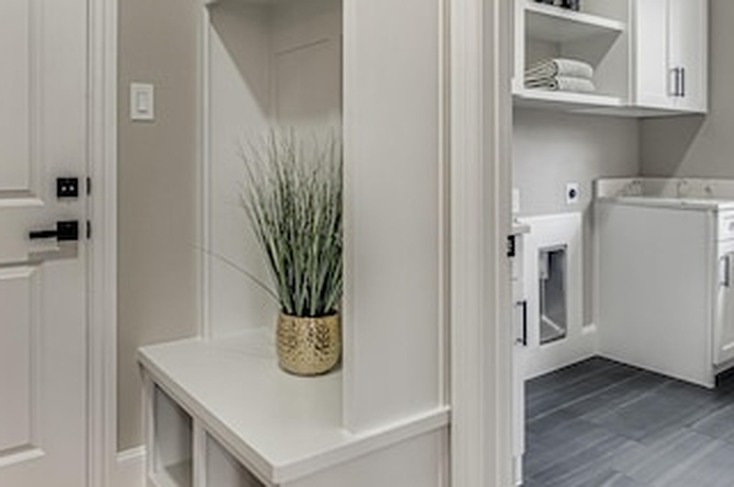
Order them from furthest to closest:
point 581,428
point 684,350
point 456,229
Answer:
point 684,350, point 581,428, point 456,229

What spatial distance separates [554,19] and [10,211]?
245cm

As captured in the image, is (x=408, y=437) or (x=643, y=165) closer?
(x=408, y=437)

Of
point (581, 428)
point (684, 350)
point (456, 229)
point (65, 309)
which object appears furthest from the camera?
point (684, 350)

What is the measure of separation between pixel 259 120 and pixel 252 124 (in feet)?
0.11

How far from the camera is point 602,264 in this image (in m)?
3.56

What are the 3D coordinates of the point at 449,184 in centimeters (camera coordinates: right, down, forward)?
(19, -15, 148)

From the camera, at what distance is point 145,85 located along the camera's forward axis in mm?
1815

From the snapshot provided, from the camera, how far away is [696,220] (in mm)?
3158

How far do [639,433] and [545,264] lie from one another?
0.92m

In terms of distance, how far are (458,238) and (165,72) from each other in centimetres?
111

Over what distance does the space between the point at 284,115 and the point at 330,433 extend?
3.71 feet

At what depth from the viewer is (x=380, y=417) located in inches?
56.5

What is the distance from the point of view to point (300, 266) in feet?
5.68

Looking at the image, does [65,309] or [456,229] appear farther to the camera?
[65,309]

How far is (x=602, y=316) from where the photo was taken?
3.60 metres

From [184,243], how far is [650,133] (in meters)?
3.02

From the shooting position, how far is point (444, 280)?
1.51 meters

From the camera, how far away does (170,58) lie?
186 cm

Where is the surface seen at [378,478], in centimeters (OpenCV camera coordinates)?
(1, 53, 145)

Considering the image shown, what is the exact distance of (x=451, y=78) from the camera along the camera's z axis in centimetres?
143

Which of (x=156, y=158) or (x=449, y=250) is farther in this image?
(x=156, y=158)

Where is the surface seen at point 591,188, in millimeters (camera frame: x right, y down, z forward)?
(1244, -339, 3532)
